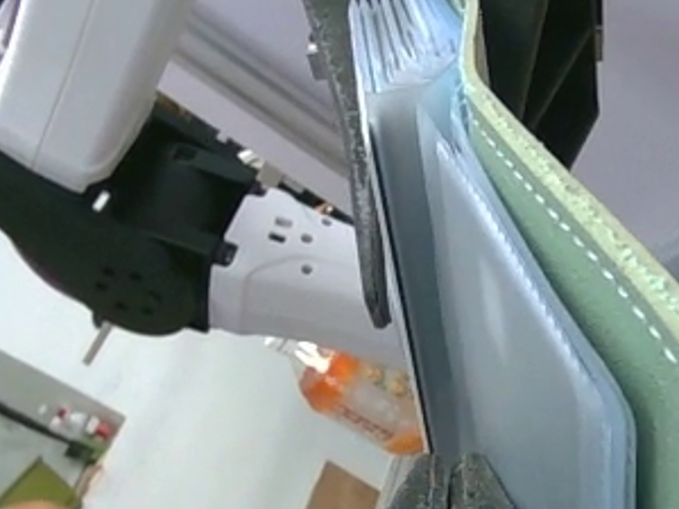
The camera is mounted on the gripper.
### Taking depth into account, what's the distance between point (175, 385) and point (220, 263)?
258.8 cm.

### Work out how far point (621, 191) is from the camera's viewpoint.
75.2 cm.

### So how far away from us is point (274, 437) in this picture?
299.6 cm.

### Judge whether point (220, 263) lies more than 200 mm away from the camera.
Yes.

